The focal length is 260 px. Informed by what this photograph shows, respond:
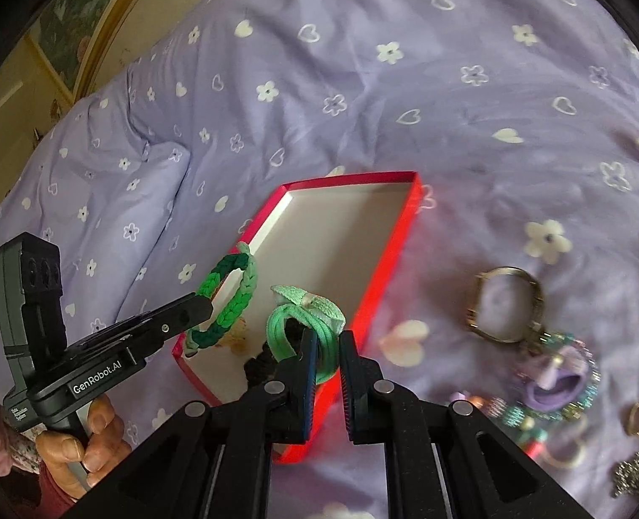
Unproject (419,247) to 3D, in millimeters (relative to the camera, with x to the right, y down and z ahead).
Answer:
(89, -11, 220)

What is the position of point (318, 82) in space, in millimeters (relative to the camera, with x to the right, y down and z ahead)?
(-3, -315, 385)

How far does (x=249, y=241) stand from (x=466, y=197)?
27.1cm

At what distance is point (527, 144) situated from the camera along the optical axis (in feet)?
0.643

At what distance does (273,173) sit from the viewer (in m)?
0.439

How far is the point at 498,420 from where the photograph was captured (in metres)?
0.104

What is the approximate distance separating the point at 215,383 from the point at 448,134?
1.289 feet

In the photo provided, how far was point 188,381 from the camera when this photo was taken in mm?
256

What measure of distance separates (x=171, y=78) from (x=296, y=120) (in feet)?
1.258

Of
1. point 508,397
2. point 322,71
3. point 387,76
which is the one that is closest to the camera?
point 508,397

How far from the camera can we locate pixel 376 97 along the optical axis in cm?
36.0

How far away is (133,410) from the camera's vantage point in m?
0.262

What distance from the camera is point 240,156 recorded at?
19.99 inches

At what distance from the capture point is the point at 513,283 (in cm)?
15.2

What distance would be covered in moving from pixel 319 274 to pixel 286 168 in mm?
241

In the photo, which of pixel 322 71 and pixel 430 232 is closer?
pixel 430 232

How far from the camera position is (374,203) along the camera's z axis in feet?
0.931

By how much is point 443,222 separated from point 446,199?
0.031 meters

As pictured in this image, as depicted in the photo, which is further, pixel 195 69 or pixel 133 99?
pixel 133 99

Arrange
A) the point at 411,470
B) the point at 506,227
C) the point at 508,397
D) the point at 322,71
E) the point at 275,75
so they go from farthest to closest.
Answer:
the point at 275,75
the point at 322,71
the point at 506,227
the point at 508,397
the point at 411,470

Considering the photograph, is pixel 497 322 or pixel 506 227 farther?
pixel 506 227

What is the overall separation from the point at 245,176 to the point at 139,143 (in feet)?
1.732

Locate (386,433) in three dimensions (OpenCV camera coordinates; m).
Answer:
(0.019, 0.050, 0.061)
